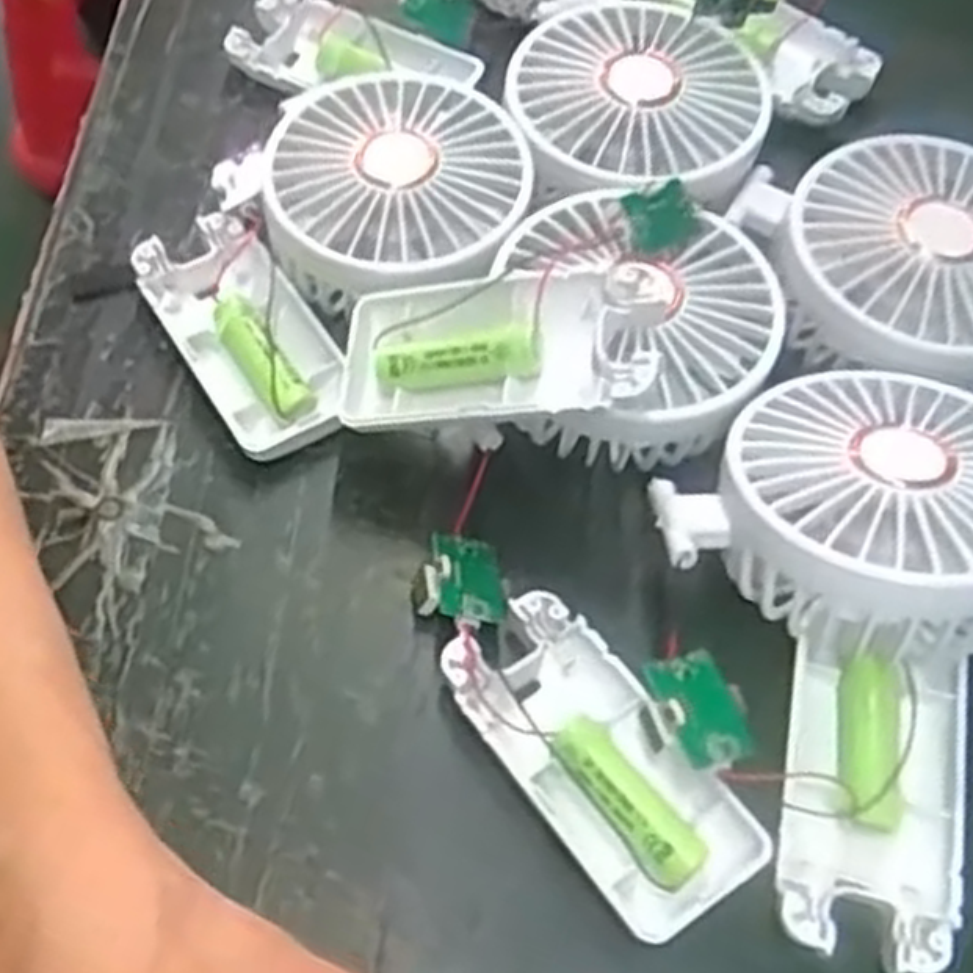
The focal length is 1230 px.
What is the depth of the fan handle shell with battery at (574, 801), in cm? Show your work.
Opposite edges: (464, 627), (695, 922)
True span ~ 10.2 cm
Apparent span = sqrt((695 - 464)**2 + (922 - 627)**2) = 375 px
Depth = focal length * true span / apparent span = 1230 * 10.2 / 375 = 33.5 cm
